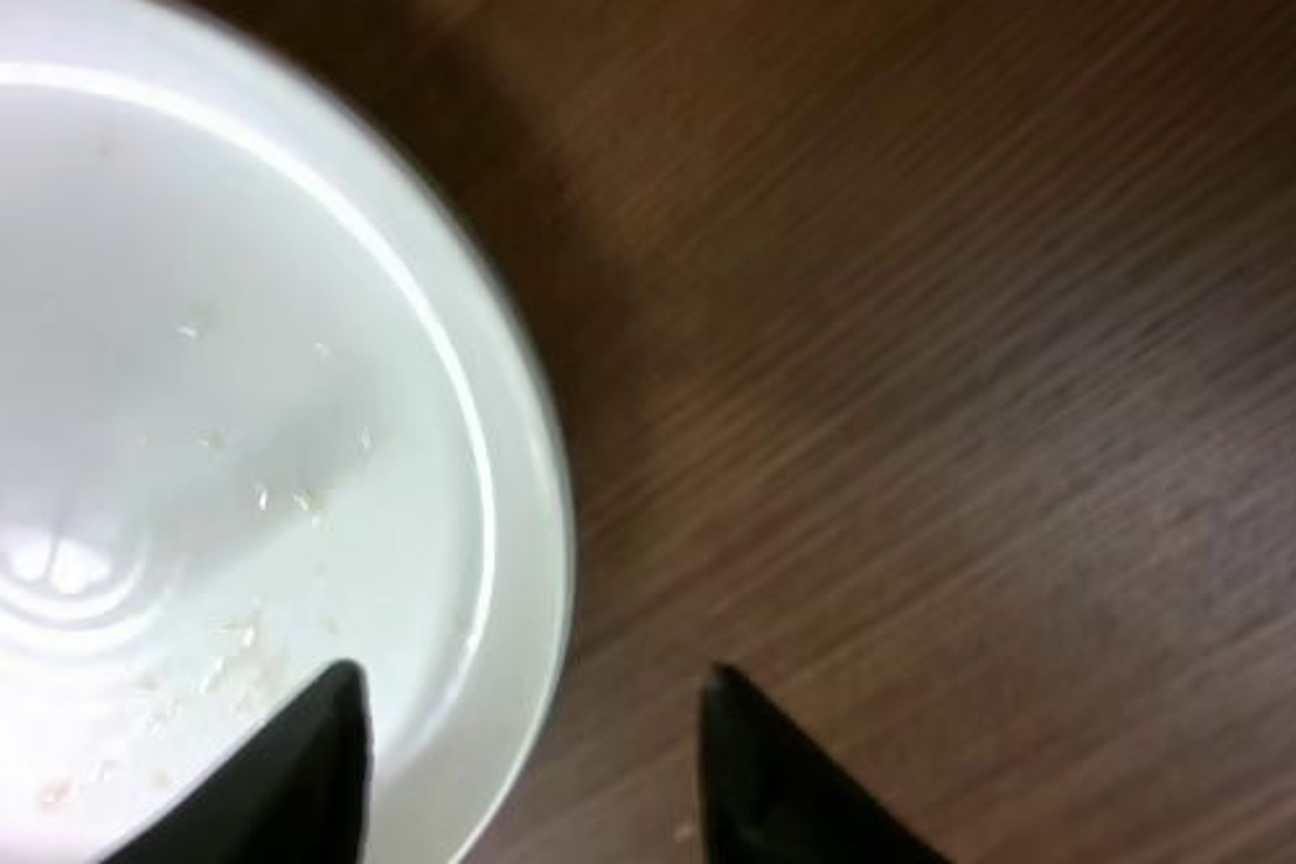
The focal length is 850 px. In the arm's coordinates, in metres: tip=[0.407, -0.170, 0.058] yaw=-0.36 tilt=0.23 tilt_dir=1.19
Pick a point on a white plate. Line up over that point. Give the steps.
White plate: at (121, 360)
Spot straight below the gripper: (532, 550)
Gap right in the image ≈ -0.071 m
Gap up in the image ≈ 0.029 m
Image right, in the arm's axes = (cos(yaw), sin(yaw)) = (cos(-0.36), sin(-0.36)) = (0.936, -0.352)
Image up, in the arm's axes = (-sin(yaw), cos(yaw)) = (0.352, 0.936)
Move = gap right × image right + gap up × image up = -0.071 × (0.936, -0.352) + 0.029 × (0.352, 0.936) = (-0.056, 0.052) m
Goal = tip + move = (0.407, -0.170) + (-0.056, 0.052) = (0.351, -0.118) m
Length of the move = √((-0.056)² + 0.052²) = 0.076 m
Lined up before the move (within 0.02 m)? 0.076 ≥ 0.02, so no
